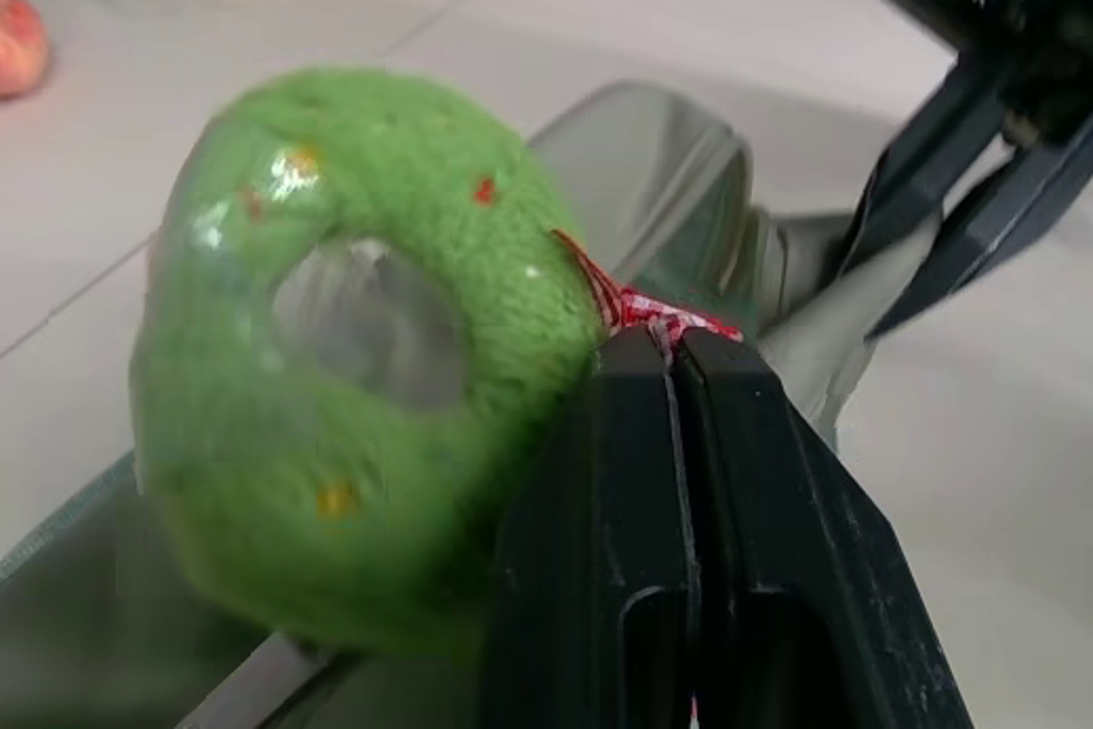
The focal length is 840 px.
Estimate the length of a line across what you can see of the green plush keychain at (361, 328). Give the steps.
Actual size ≈ 6.5 cm
Endpoints: (245, 615), (456, 94)
Apparent size = √((456 - 245)² + (615 - 94)²) = 562 px
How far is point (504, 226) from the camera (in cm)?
9.8
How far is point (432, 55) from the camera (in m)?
0.447
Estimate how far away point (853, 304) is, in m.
0.144
